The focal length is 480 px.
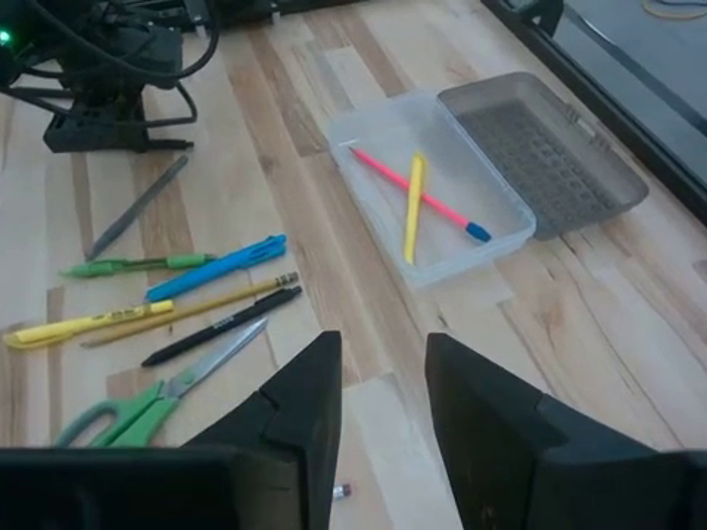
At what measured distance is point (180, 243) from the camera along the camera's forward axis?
45.6 cm

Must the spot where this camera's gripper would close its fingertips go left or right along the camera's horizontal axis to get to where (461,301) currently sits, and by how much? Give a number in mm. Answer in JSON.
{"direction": "right", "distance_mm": 90}

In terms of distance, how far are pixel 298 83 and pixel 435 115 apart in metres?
0.184

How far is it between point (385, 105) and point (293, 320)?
0.880ft

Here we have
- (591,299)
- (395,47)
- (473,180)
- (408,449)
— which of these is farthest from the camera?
(395,47)

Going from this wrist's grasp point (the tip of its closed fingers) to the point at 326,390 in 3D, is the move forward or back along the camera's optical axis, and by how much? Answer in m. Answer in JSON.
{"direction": "back", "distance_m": 0.034}

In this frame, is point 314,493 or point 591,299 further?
point 591,299

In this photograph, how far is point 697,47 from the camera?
2.349 m

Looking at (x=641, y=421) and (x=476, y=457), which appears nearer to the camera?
(x=476, y=457)

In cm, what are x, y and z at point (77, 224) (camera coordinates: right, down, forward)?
(-27.4, -4.0, 46.4)

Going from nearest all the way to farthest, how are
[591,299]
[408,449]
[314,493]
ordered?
[314,493], [408,449], [591,299]

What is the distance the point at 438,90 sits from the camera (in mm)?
604

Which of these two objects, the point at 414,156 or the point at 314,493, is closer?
the point at 314,493

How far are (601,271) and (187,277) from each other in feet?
1.257

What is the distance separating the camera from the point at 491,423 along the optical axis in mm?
72

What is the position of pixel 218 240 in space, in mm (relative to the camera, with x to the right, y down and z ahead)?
(-130, -23, 459)

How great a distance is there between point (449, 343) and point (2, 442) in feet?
1.291

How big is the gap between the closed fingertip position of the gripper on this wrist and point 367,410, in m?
0.281

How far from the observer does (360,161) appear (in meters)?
0.524

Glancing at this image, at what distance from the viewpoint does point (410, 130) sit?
1.811 ft

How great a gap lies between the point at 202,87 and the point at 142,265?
0.895 ft

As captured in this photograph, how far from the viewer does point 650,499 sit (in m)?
0.042

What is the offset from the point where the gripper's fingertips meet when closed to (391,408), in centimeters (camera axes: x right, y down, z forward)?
(2.2, 9.3, 26.6)

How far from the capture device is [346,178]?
0.512 metres

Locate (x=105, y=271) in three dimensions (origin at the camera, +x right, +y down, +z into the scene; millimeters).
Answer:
(-227, 6, 429)

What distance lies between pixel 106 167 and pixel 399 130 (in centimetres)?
32.7

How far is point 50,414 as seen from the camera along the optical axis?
1.180 ft
